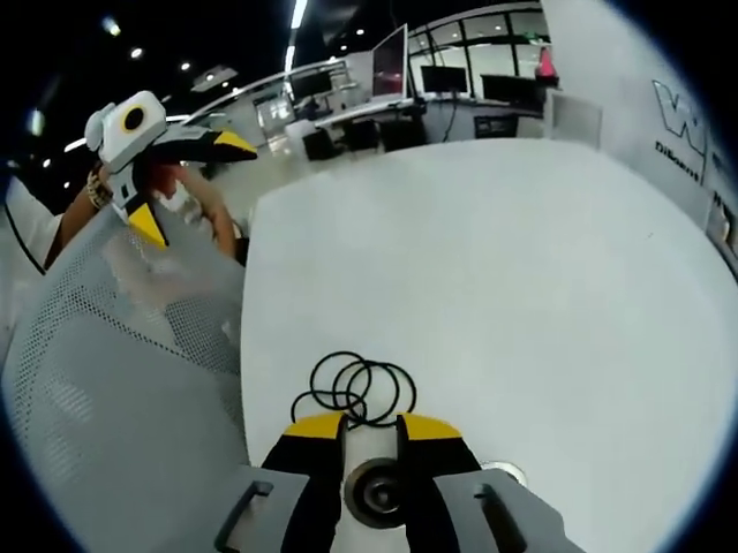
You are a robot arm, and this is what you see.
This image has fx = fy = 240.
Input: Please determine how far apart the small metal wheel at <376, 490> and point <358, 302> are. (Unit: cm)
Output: That's roughly 14.3 centimeters.
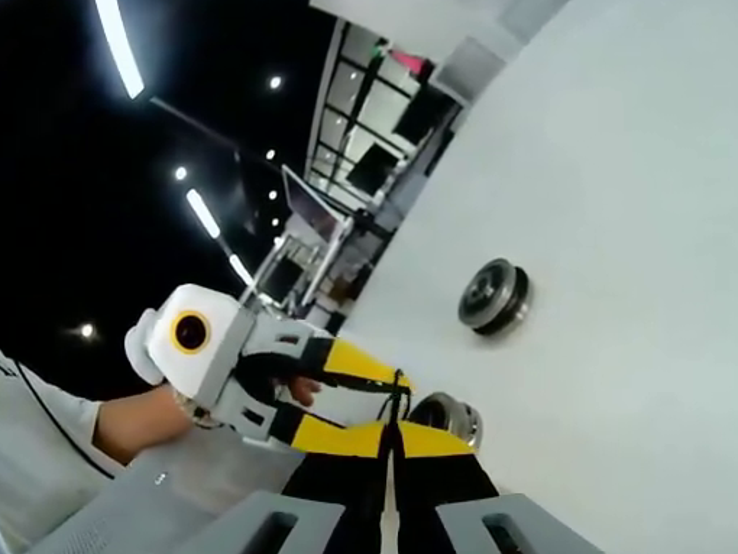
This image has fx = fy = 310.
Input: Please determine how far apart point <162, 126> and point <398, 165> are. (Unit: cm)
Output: That's roughly 231.1 centimeters.
